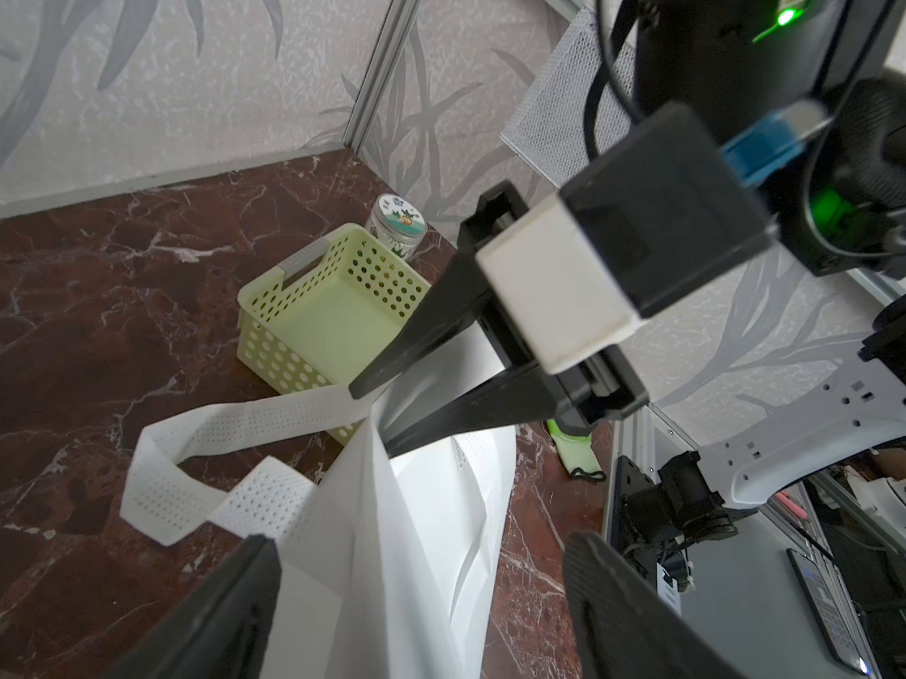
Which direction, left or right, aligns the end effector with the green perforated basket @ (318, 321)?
left

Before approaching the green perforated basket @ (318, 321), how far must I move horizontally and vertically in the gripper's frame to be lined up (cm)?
12.6 left and 11.0 down

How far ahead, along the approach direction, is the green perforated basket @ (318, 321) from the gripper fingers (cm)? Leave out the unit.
36.9

